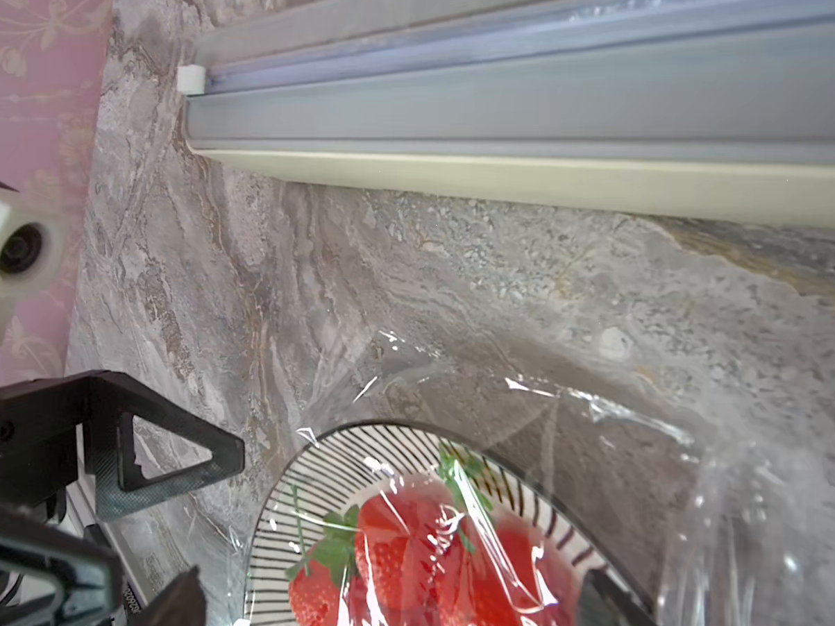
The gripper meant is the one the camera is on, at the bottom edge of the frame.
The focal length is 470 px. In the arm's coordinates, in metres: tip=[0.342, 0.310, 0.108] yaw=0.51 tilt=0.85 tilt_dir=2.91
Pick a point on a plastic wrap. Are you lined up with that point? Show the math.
Plastic wrap: pixel (684, 500)
Going straight down, the gripper lands at: (507, 530)
Gap right in the image: about 0.039 m
Gap up in the image: about 0.006 m
Image right, in the arm's axes = (cos(yaw), sin(yaw)) = (cos(0.51), sin(0.51)) = (0.873, 0.488)
Image up, in the arm's axes = (-sin(yaw), cos(yaw)) = (-0.488, 0.873)
Move = gap right * image right + gap up * image up = 0.039 * (0.873, 0.488) + 0.006 * (-0.488, 0.873) = (0.031, 0.024) m
New position = tip + move = (0.342, 0.310) + (0.031, 0.024) = (0.373, 0.334) m
Distance to move = sqrt(0.031^2 + 0.024^2) = 0.039 m
Lined up (within 0.02 m)? 0.039 >= 0.02, so no
